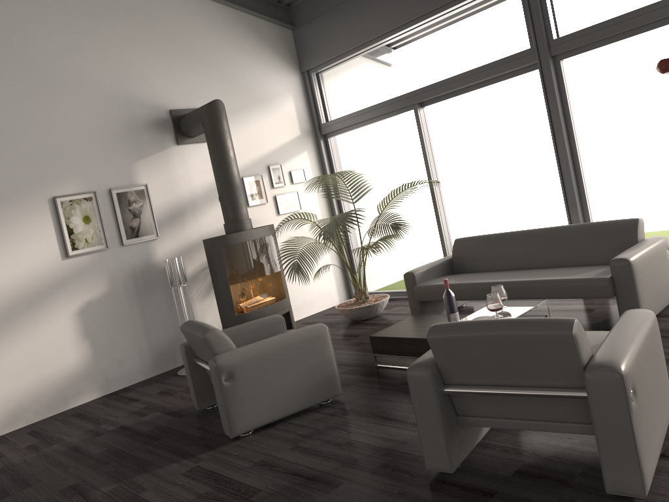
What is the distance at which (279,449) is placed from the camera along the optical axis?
11.1 feet

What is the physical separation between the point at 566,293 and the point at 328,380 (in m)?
1.90

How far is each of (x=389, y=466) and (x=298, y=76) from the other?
5706 millimetres

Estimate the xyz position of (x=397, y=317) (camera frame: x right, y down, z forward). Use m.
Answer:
(0.67, 0.94, 6.14)

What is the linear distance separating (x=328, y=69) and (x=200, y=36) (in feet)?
5.58

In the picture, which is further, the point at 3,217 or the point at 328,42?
the point at 328,42

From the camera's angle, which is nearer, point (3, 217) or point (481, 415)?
point (481, 415)

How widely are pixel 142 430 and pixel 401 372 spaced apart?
195cm

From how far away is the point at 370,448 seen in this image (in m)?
3.13

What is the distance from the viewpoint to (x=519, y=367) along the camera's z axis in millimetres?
2408

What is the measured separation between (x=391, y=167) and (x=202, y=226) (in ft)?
10.9

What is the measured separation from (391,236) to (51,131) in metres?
3.51

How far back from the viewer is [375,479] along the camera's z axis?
2.79 metres

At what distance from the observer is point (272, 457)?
10.8 feet

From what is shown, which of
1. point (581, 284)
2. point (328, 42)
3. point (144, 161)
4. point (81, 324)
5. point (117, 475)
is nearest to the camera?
point (117, 475)

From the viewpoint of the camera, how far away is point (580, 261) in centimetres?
488

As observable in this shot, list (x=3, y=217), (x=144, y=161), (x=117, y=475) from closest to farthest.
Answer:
(x=117, y=475), (x=3, y=217), (x=144, y=161)

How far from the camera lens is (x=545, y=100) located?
5.34 metres

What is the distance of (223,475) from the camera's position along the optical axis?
319 centimetres

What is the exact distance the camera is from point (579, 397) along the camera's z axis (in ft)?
7.46

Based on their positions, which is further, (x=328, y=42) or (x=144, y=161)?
(x=328, y=42)

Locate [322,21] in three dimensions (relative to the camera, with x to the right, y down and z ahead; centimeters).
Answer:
(-15, -256, 715)

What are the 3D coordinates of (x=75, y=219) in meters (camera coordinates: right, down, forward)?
(-2.44, -0.09, 5.46)
